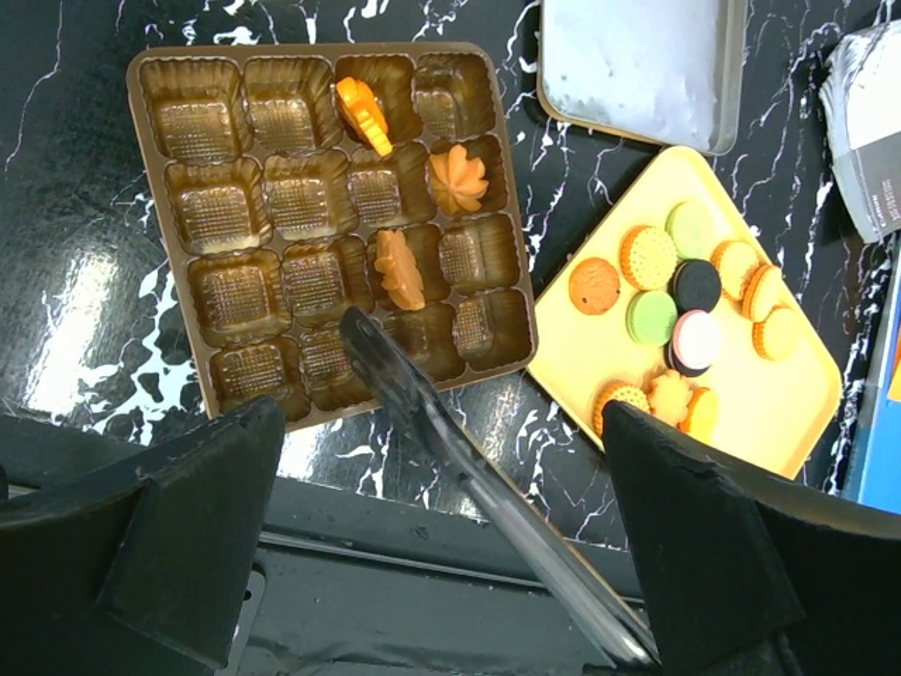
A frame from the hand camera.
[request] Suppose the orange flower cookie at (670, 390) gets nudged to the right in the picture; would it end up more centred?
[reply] No
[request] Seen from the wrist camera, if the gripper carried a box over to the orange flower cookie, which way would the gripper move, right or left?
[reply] Right
